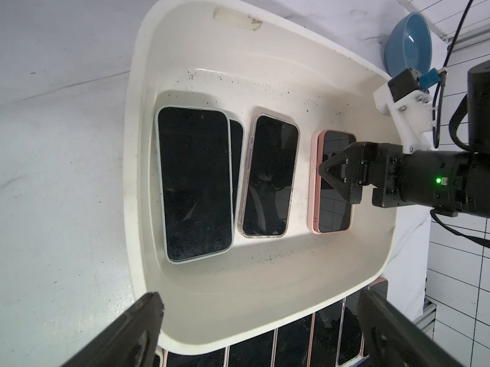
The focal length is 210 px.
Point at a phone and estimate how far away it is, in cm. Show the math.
Position in the image: (192, 130)
Endpoints: (191, 107), (198, 258)
Size in the image = √((198 − 191)² + (258 − 107)²) = 151 px
Actual size ≈ 14.9 cm
Depth = focal length × actual size / size in the image = 210 × 14.9 / 151 = 20.7 cm
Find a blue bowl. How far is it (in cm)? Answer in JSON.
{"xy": [403, 38], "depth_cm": 37.0}
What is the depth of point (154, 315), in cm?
9.1
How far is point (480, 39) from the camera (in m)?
0.540
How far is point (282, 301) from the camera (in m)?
0.241
